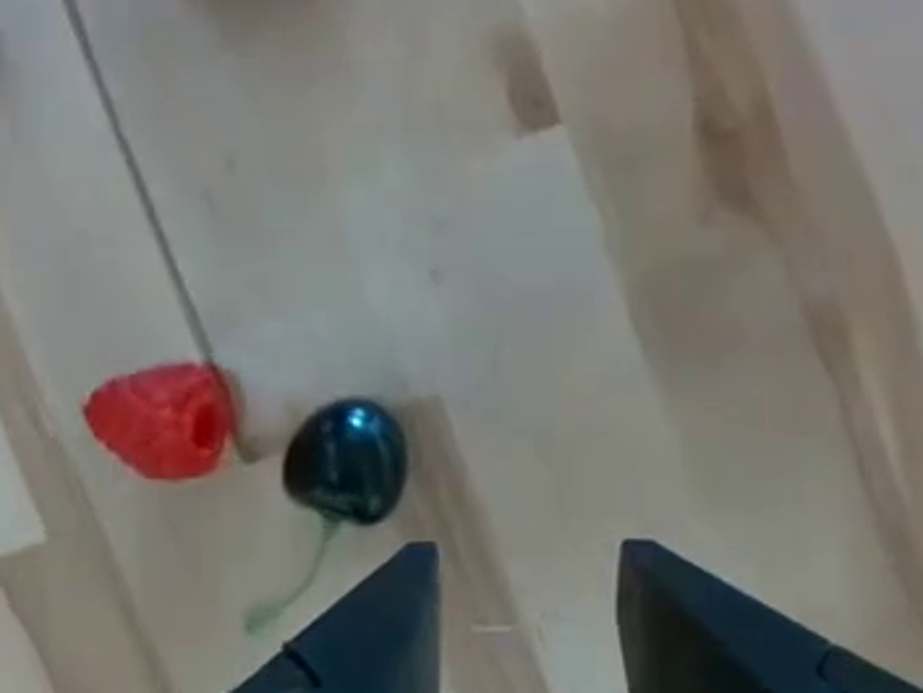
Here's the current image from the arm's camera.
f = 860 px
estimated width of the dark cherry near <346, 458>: 2.3 cm
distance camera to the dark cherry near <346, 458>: 16.2 cm
